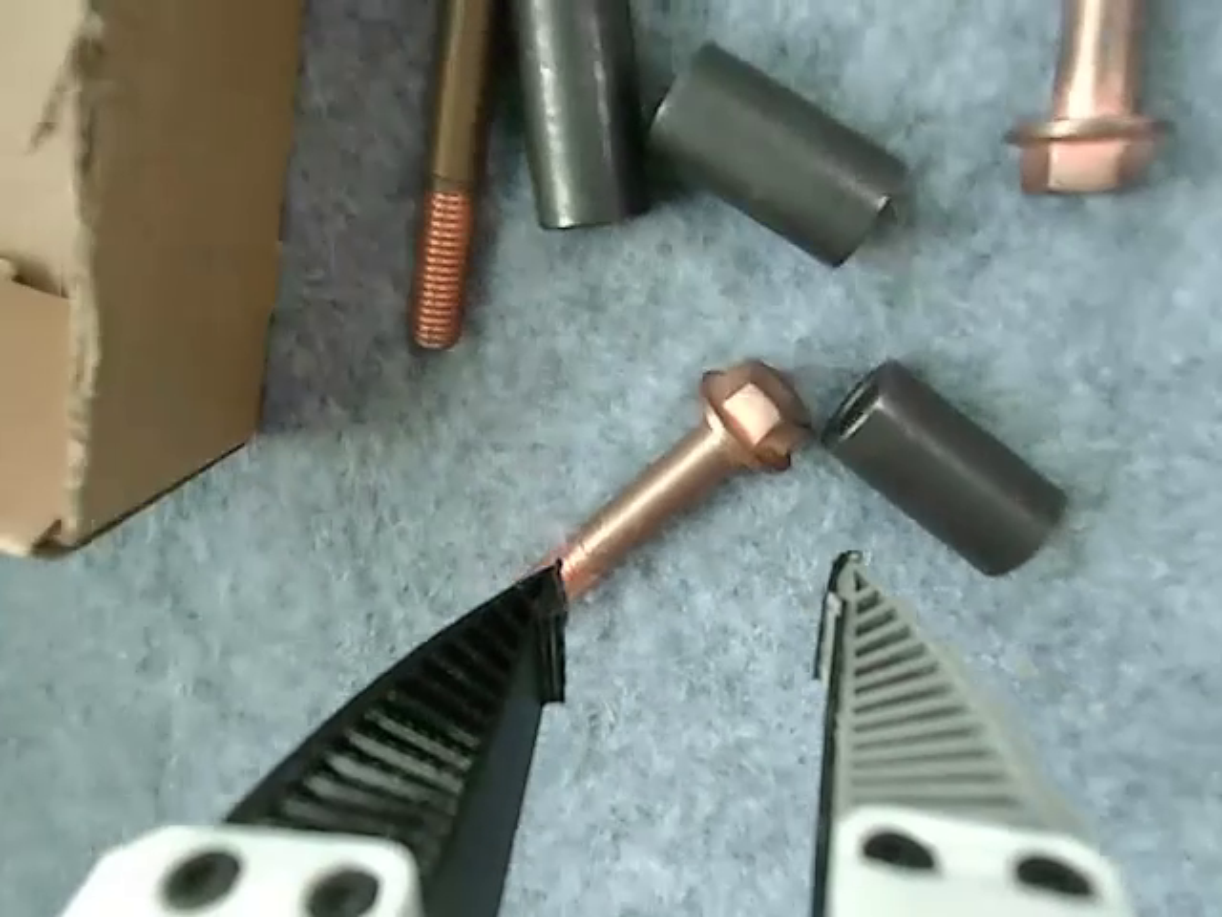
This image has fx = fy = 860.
Does this frame include the copper bolt? Reply YES or NO. -> YES
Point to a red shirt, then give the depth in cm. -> I can't answer that: there isn't a red shirt in the photo.
Point to a dark sleeve, then give the depth in cm. -> x=946, y=470, 13 cm
